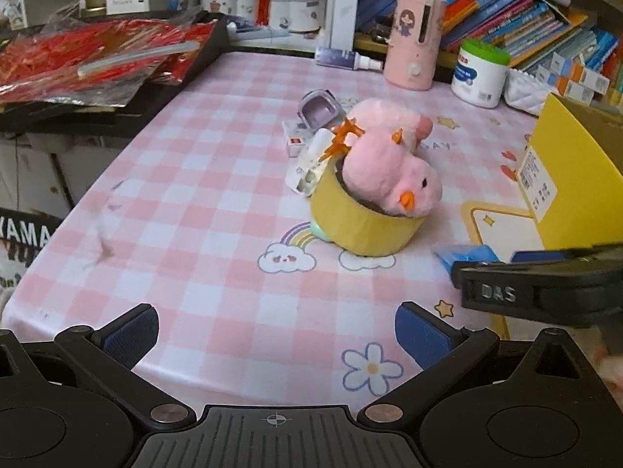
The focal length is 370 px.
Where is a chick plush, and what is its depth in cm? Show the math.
Position in the image: (381, 172)
Edges: (356, 139), (422, 216)
Apparent size = √((422 − 356)² + (216 − 139)²) = 101 px
Real size ≈ 7.4 cm
Distance from the camera = focal length × real size / apparent size = 370 × 7.4 / 101 = 27.1 cm
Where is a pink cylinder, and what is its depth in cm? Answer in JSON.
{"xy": [414, 43], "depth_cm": 51.9}
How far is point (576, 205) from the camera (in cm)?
25.6
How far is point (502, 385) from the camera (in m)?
0.061
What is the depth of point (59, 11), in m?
0.781
